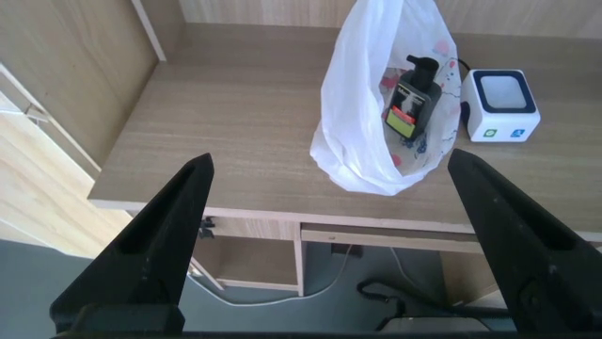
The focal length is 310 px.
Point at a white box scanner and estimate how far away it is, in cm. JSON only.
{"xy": [500, 113], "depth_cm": 46.2}
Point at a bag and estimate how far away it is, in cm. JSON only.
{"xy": [374, 164], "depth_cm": 36.4}
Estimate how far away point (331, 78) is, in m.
0.434
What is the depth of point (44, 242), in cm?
92.8
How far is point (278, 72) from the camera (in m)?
0.592
